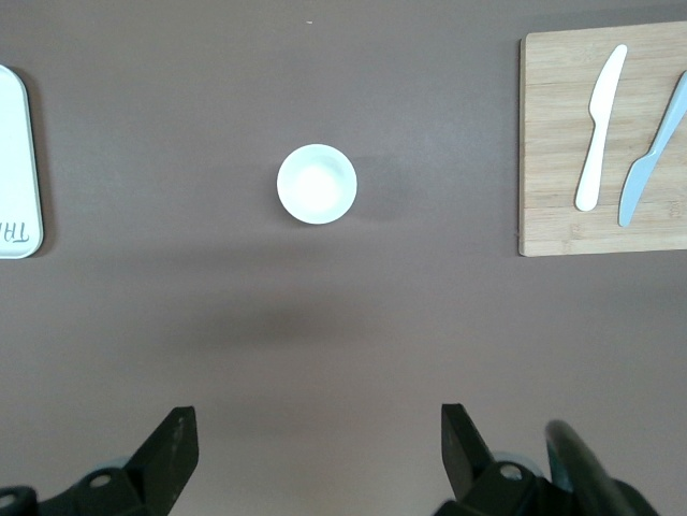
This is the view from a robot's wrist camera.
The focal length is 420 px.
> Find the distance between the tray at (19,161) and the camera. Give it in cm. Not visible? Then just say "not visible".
48.1
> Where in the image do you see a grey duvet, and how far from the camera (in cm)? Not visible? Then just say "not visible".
not visible
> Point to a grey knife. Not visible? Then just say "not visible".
(653,153)
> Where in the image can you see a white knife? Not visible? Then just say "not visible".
(600,129)
